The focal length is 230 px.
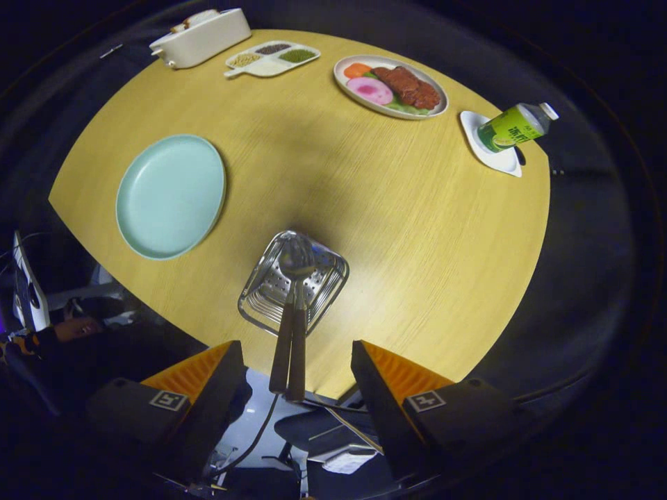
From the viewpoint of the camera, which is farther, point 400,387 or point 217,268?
point 217,268

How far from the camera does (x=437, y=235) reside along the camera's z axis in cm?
29.7

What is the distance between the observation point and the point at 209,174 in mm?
268

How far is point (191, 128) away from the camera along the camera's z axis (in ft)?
0.896

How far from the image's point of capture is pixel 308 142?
28.6cm

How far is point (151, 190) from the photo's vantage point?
0.263 meters

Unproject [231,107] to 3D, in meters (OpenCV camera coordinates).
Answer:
(-0.156, -0.274, 0.277)

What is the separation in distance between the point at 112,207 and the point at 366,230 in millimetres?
450

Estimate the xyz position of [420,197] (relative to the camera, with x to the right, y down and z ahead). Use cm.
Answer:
(12.3, -8.4, 29.5)

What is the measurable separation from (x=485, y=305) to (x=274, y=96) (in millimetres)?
517

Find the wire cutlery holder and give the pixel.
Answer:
(321, 277)

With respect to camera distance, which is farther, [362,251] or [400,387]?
[362,251]

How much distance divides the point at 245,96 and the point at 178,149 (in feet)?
0.504

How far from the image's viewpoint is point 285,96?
0.926ft

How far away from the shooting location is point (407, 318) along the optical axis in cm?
29.8

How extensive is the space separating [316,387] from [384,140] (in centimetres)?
44.1

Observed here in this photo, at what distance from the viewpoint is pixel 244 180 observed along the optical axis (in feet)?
0.924

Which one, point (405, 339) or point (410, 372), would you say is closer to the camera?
point (410, 372)
